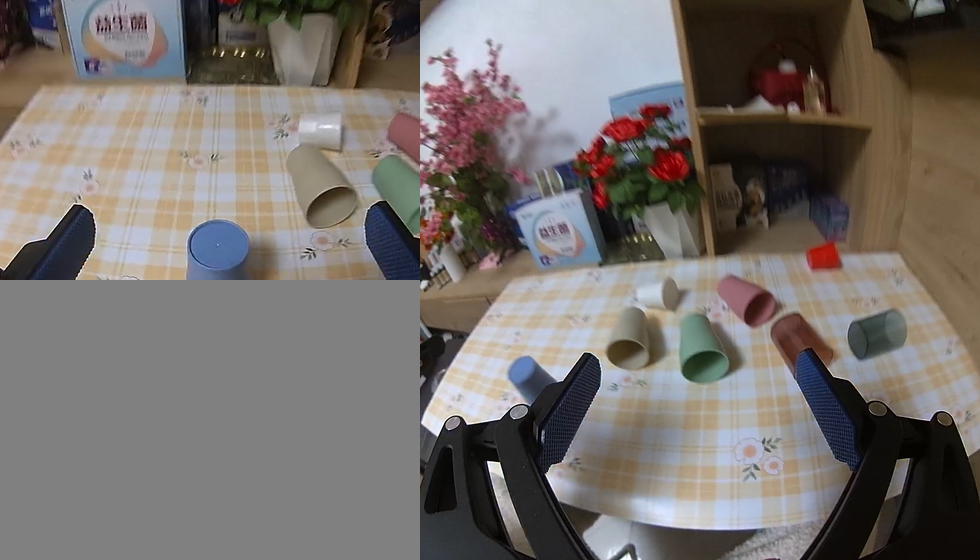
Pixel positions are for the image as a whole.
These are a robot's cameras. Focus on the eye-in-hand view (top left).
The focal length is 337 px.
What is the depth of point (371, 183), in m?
0.462
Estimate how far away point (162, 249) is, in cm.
37.3
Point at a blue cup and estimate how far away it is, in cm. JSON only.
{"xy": [218, 268], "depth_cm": 25.1}
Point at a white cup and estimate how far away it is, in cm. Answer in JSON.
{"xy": [320, 129], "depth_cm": 49.6}
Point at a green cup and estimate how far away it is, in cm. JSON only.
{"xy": [407, 193], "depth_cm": 36.9}
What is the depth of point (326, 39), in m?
0.629
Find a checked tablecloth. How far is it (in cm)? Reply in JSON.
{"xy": [149, 160], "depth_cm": 50.2}
